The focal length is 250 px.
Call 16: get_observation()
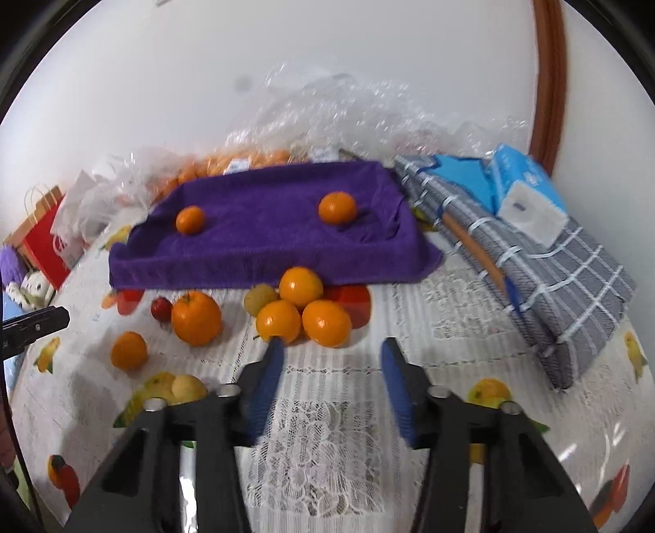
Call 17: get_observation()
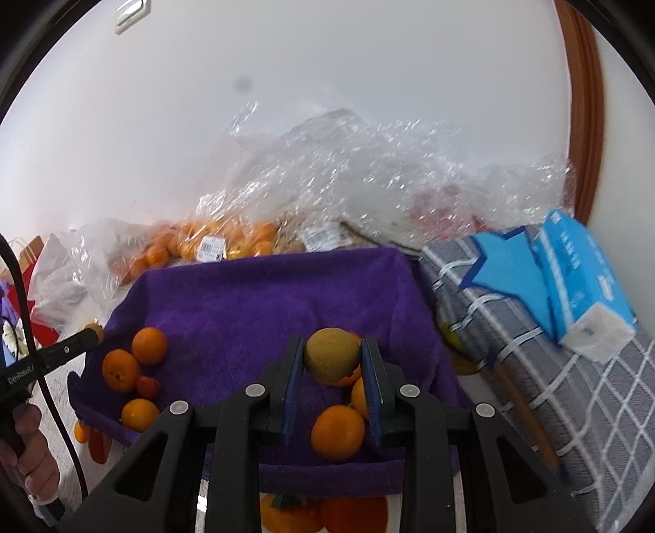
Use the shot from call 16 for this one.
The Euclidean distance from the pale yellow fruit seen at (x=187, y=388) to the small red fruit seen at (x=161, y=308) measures 92 millimetres.
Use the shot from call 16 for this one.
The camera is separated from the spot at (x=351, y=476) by 112 millimetres.
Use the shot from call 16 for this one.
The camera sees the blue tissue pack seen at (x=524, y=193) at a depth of 202 millimetres.
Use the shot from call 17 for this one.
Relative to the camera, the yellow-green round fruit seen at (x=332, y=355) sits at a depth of 105 millimetres.
